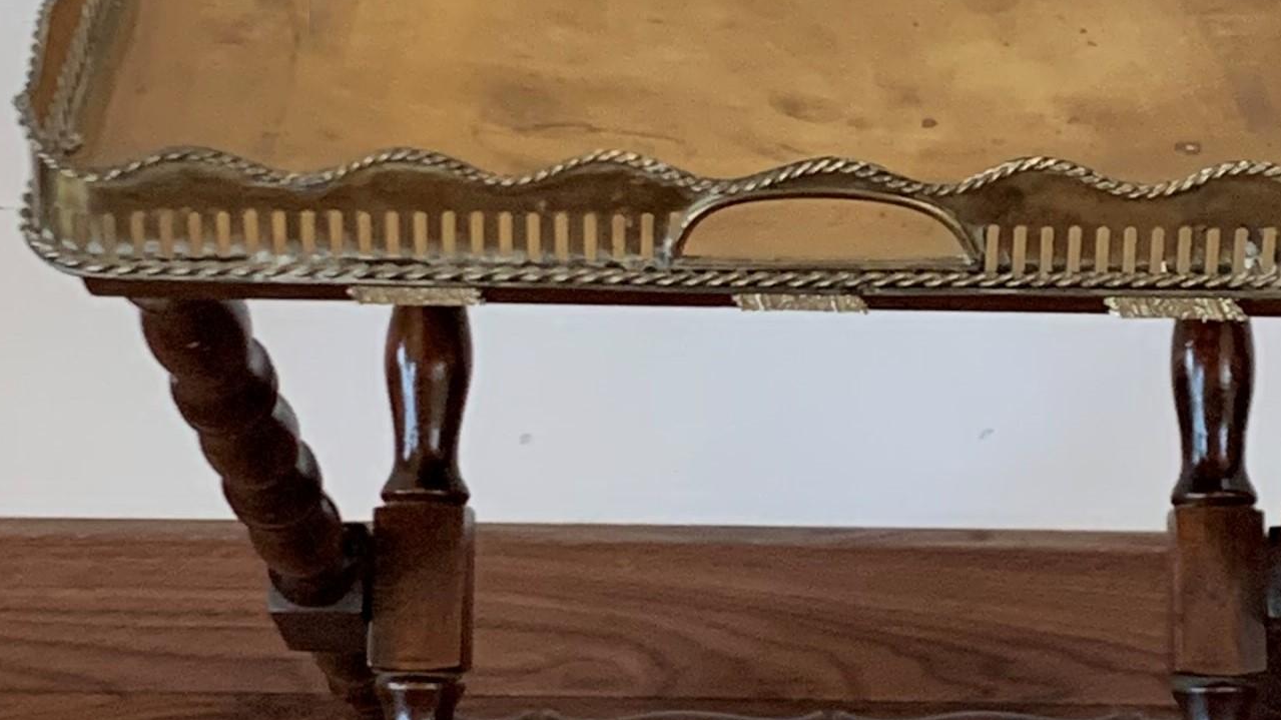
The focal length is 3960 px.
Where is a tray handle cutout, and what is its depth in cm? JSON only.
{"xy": [820, 230], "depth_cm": 123.6}
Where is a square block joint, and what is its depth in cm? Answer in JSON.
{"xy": [421, 588], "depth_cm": 152.2}
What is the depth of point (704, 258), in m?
1.233
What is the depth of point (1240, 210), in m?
1.218
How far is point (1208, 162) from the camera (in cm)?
124.1
